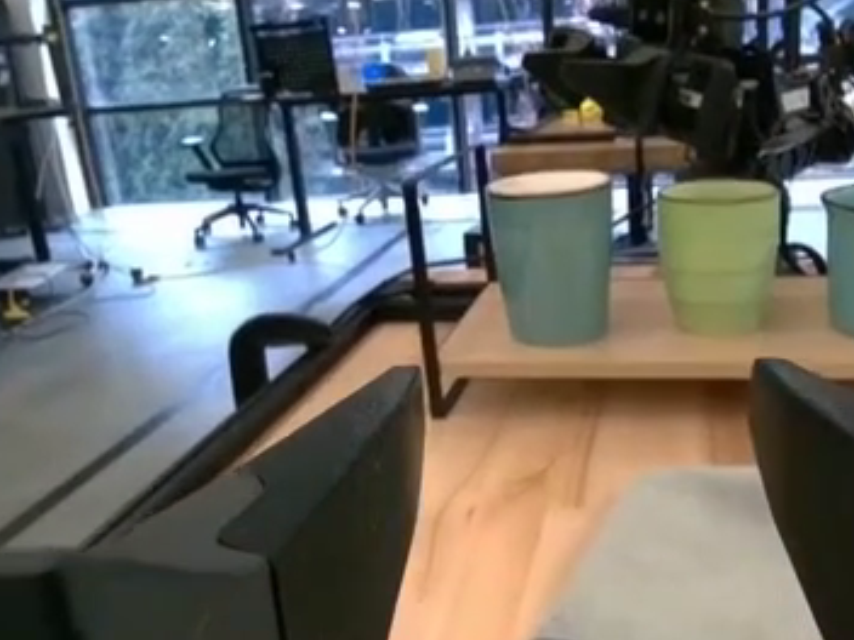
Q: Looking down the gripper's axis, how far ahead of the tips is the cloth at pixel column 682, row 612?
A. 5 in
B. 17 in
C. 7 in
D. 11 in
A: C. 7 in
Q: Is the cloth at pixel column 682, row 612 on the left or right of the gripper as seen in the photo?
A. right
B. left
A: A. right
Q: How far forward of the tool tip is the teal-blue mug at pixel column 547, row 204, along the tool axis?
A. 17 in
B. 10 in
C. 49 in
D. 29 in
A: A. 17 in
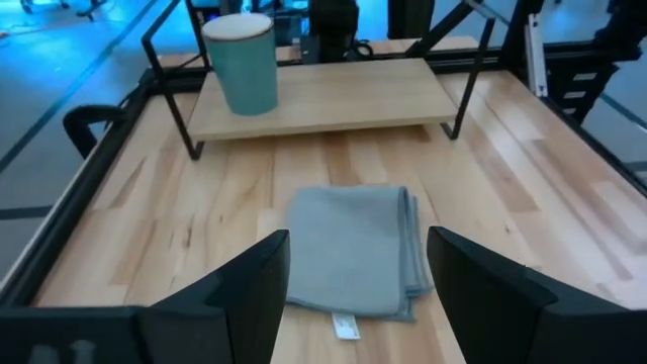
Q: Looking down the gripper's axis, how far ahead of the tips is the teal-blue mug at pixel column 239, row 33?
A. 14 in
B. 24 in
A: A. 14 in
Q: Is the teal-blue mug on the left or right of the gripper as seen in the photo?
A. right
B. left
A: B. left
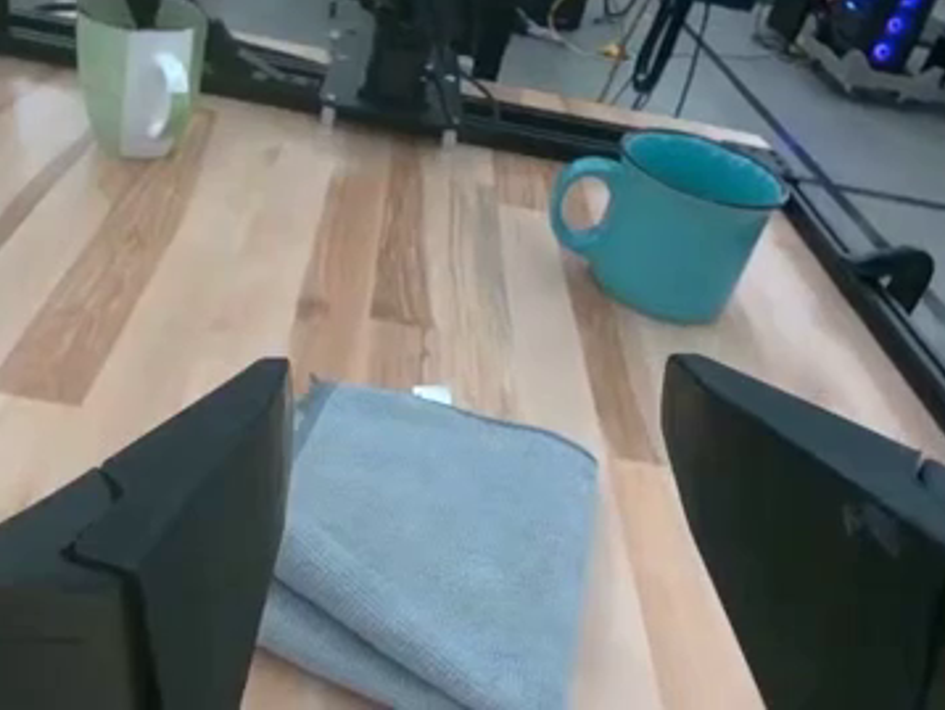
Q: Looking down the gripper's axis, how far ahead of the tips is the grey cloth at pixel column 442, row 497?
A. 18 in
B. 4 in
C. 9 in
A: C. 9 in
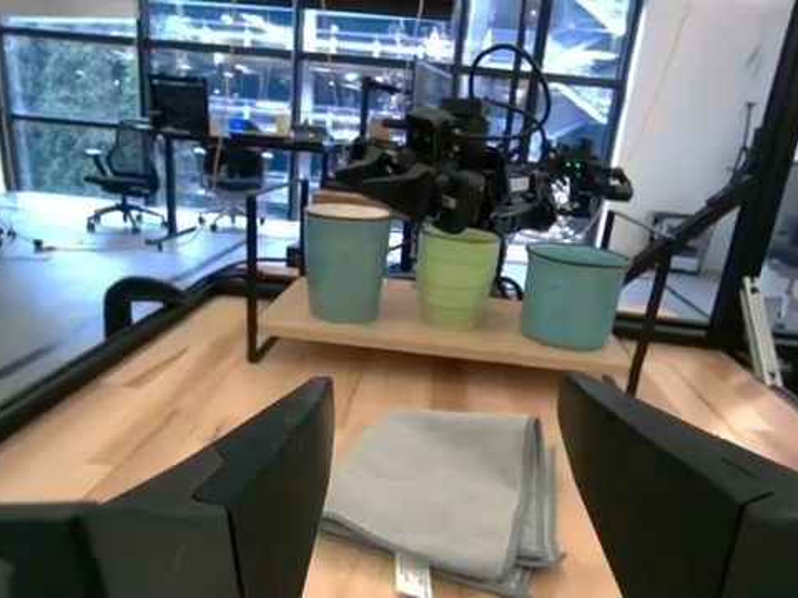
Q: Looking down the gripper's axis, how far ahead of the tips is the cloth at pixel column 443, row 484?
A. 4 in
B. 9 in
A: B. 9 in
